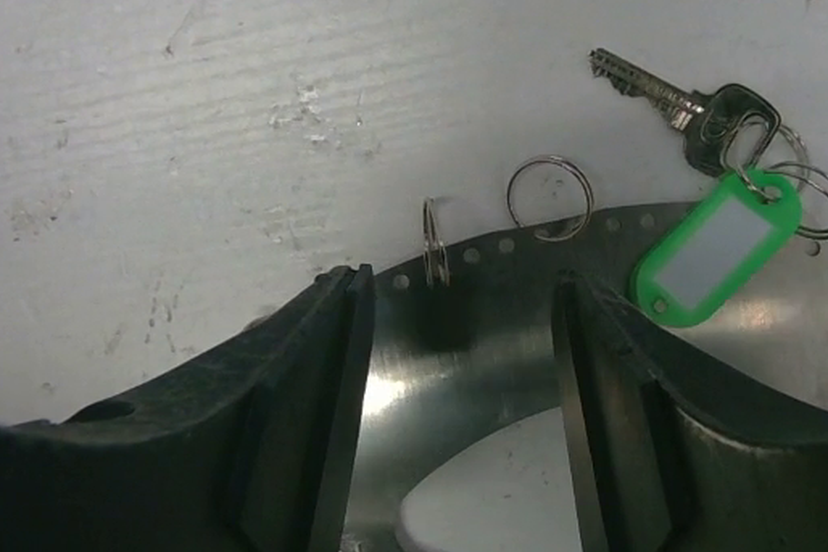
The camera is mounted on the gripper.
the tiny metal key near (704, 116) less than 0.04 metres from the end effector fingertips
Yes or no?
no
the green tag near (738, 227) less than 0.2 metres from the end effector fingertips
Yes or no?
yes
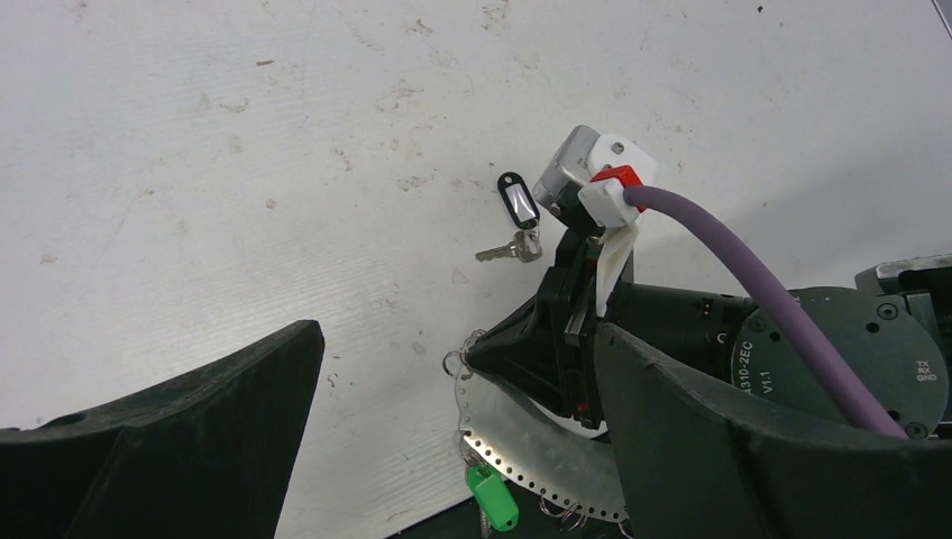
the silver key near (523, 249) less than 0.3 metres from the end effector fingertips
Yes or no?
yes
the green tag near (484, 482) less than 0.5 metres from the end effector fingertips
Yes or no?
yes
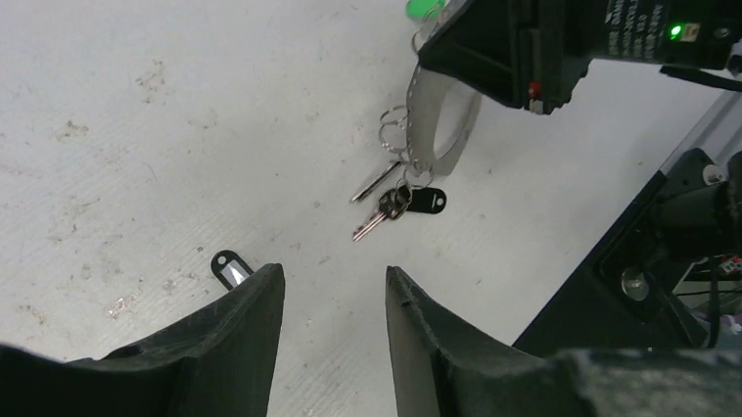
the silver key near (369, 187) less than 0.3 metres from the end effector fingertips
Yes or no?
yes
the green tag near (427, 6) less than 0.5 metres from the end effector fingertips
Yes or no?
yes
